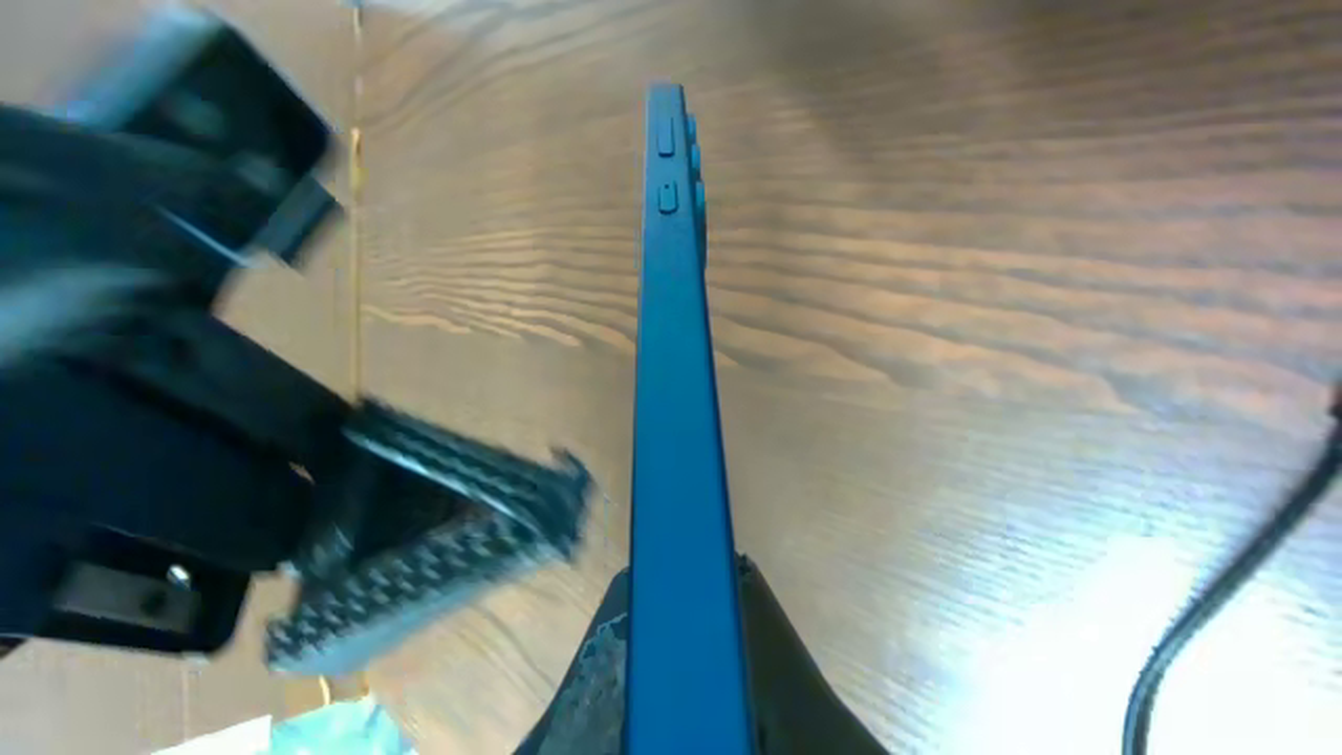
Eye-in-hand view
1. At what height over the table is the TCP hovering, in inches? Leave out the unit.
7.6
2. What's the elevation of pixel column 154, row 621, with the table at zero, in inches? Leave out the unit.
9.6
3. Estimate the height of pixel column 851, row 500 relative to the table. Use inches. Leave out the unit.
0.0
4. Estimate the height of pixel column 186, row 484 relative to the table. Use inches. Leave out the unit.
9.3
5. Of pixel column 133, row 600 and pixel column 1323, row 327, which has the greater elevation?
pixel column 133, row 600
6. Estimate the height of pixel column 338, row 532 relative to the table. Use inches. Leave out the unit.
8.2
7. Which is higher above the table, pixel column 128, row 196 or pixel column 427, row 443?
pixel column 128, row 196
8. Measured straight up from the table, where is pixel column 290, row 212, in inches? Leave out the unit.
8.3
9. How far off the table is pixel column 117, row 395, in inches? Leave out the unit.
9.7
